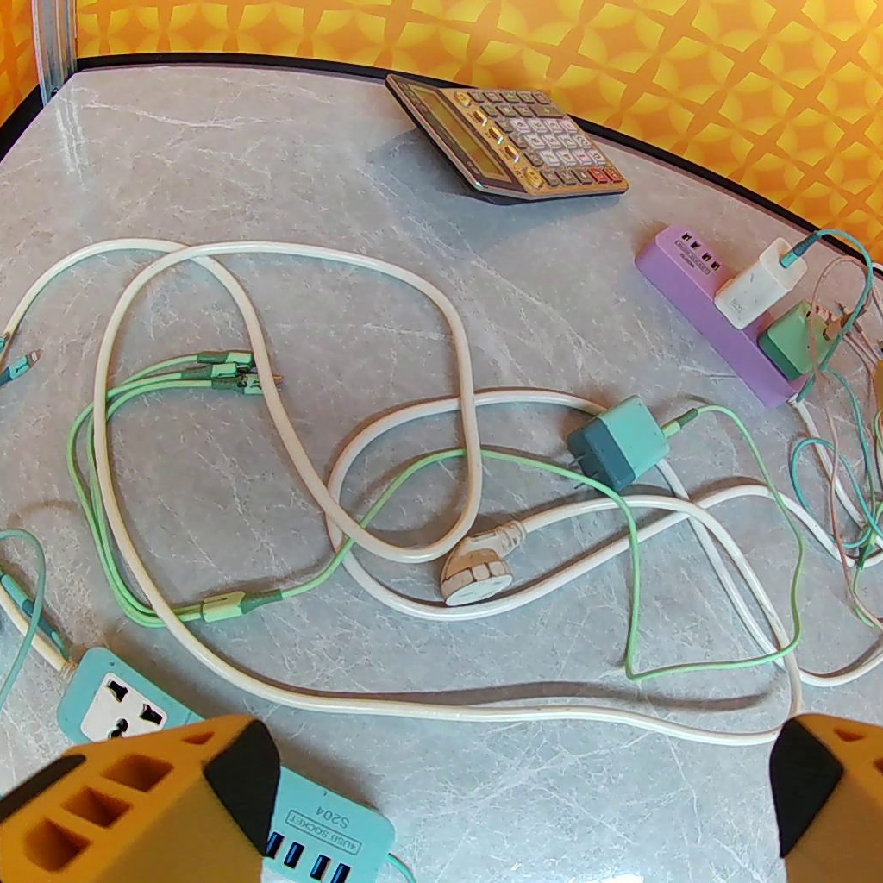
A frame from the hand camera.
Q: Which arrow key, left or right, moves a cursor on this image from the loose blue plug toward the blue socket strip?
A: left
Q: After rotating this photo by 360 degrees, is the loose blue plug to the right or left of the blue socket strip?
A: right
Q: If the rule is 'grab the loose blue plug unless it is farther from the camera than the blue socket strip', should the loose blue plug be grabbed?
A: no
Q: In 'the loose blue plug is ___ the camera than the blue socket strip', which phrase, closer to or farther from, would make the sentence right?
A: farther from
